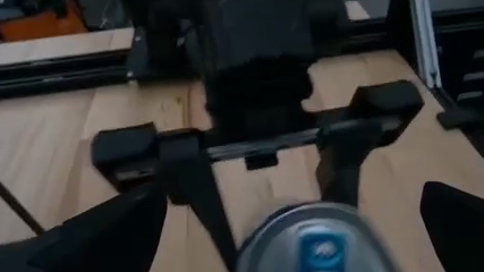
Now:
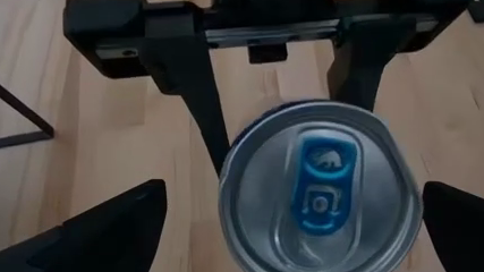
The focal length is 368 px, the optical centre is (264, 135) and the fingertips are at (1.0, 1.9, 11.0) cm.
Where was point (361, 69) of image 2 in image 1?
[344, 168]
